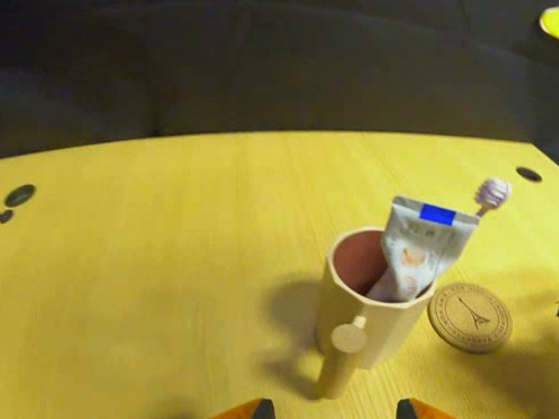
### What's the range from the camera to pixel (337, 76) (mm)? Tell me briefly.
Pixel (337, 76) sits 504 mm from the camera.

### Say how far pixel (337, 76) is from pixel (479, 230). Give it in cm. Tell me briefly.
From pixel (337, 76) to pixel (479, 230) it is 32.4 cm.

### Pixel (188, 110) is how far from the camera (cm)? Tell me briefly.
Pixel (188, 110) sits 52.4 cm from the camera.

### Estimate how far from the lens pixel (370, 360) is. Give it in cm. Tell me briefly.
Relative to the camera, pixel (370, 360) sits at a depth of 25.7 cm.

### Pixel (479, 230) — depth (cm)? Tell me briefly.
From the viewpoint of this photo, pixel (479, 230) is 41.7 cm away.

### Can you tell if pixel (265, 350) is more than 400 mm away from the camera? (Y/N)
N

